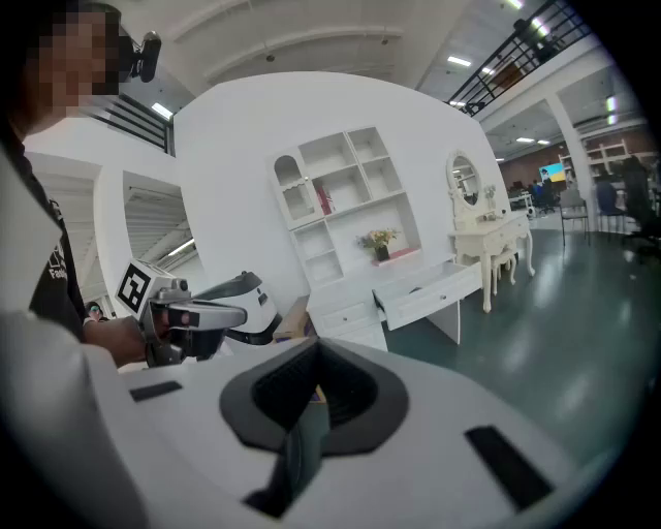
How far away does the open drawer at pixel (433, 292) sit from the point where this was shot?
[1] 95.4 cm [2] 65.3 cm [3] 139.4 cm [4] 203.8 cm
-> [2]
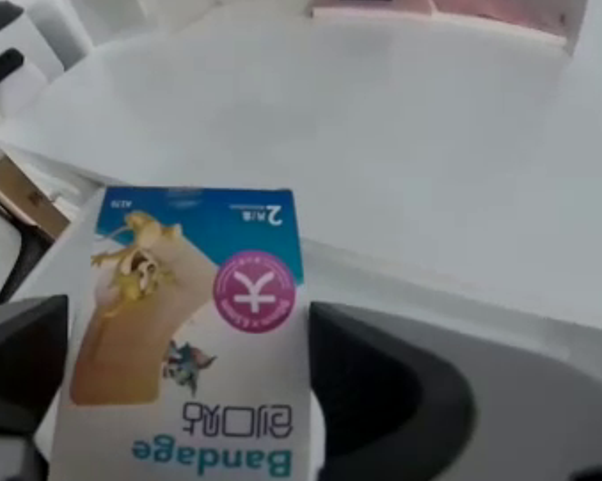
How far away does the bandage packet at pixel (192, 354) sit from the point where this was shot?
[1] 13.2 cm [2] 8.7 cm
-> [2]
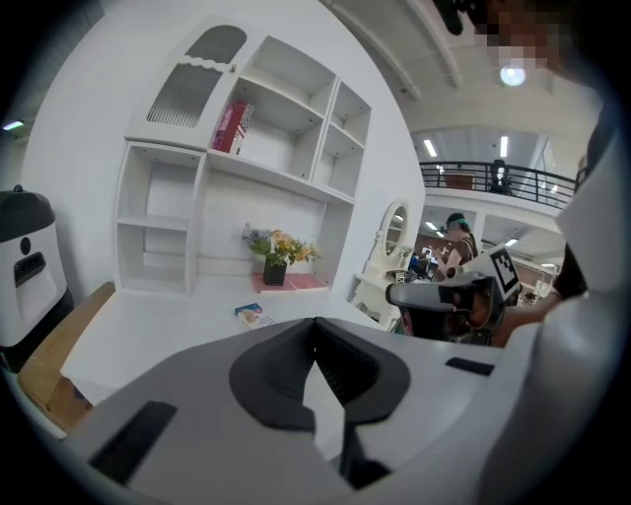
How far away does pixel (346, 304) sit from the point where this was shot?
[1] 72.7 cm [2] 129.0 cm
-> [1]
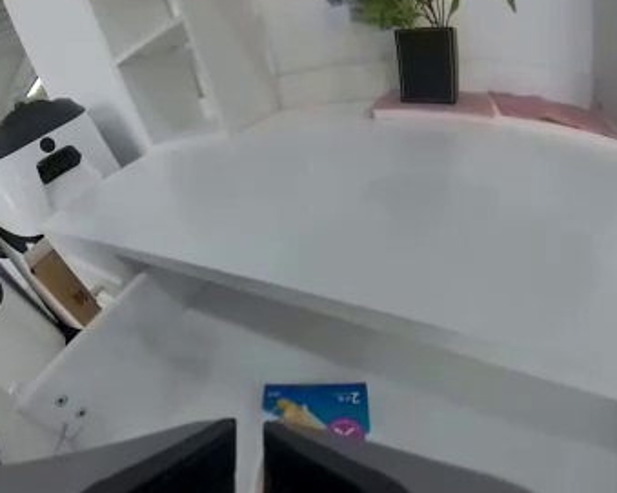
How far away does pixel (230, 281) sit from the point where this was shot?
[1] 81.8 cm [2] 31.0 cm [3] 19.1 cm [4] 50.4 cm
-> [3]
